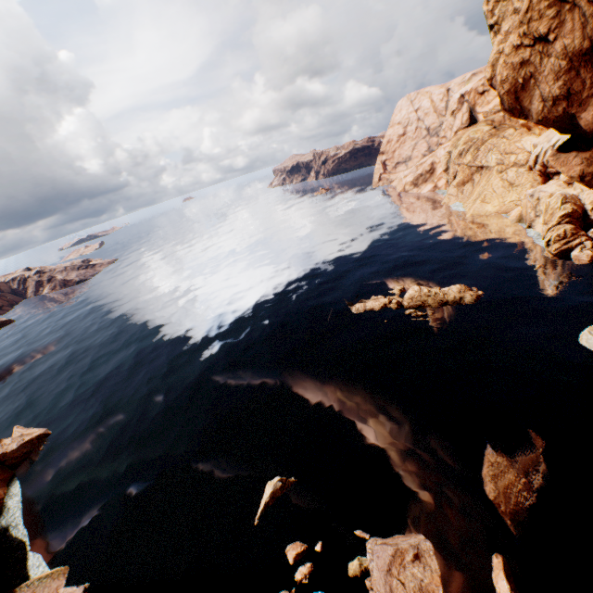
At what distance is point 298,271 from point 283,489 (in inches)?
1830

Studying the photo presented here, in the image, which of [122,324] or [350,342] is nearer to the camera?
[350,342]

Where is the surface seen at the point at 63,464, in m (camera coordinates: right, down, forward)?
(-27.78, 20.05, 35.34)

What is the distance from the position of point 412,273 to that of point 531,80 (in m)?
35.5

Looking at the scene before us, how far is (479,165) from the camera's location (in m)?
69.4

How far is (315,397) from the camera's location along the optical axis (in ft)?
109

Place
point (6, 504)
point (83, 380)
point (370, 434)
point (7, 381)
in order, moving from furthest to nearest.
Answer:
point (7, 381)
point (83, 380)
point (6, 504)
point (370, 434)

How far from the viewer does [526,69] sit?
661 inches

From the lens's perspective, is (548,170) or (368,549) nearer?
(368,549)

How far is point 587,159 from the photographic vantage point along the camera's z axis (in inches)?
690

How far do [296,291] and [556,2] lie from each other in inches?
1854

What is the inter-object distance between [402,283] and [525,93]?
33.0 meters

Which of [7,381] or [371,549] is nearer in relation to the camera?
[371,549]

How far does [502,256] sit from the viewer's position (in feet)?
155

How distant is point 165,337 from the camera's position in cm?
5653

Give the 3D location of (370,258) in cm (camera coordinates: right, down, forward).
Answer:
(1521, -794, 6122)

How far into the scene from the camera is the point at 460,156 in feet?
241

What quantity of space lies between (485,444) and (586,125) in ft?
73.7

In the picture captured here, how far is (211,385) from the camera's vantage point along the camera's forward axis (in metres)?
40.1

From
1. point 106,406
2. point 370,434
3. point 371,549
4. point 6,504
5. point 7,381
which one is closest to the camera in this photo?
point 371,549

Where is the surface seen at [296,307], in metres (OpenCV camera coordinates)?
(-0.08, 1.88, 52.25)

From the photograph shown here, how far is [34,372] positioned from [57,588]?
50068 mm

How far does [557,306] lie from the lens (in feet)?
113
